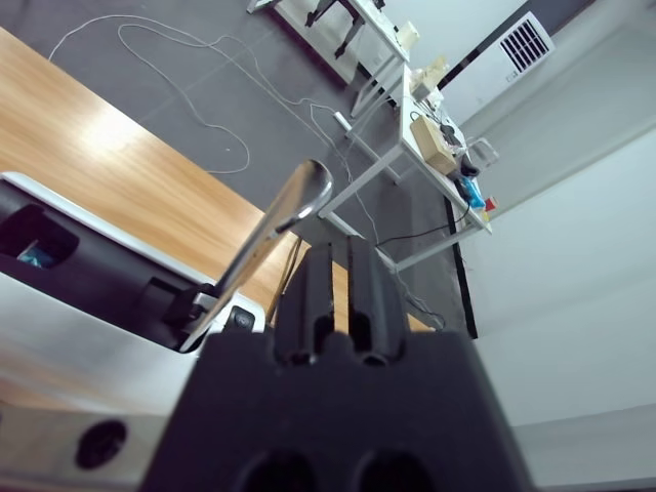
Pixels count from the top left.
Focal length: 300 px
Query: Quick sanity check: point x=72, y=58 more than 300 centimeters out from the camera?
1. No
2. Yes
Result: 1
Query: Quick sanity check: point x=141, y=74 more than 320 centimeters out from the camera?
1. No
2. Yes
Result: 1
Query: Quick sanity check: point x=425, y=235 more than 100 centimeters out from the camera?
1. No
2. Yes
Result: 2
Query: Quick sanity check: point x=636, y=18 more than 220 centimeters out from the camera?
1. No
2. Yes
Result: 2
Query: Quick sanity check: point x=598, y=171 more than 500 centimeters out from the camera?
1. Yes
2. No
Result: 2
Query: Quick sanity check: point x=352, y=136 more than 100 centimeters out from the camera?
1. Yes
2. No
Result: 1
